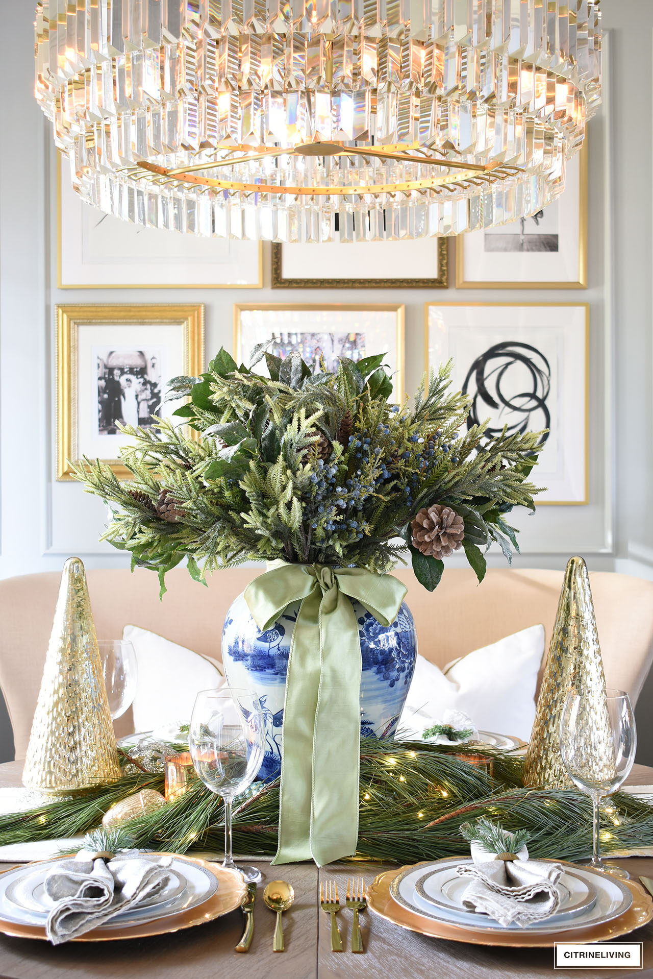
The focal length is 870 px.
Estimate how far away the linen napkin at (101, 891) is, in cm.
76.1
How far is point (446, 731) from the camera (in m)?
1.419
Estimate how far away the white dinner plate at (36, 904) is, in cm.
78.9
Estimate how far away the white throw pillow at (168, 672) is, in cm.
220.3
